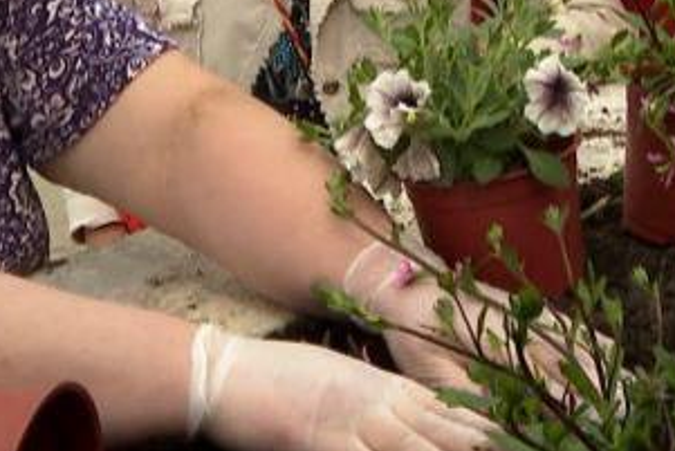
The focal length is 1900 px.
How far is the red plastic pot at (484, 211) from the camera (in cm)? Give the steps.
Edges: (412, 210), (580, 210)
Real size: about 18.1 cm
Apparent size = 580 - 412 = 168 px
Distance = focal length * real size / apparent size = 1900 * 18.1 / 168 = 204.7 cm
